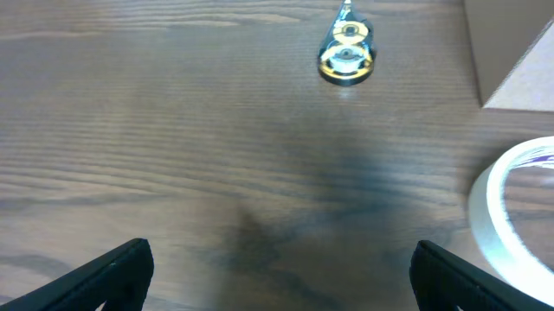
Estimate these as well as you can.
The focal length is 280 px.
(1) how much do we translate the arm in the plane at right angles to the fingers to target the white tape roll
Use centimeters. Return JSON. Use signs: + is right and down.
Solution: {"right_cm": 11.5, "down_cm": 3.4}
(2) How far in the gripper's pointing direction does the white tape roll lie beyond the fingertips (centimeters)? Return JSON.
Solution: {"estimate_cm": 2.6}
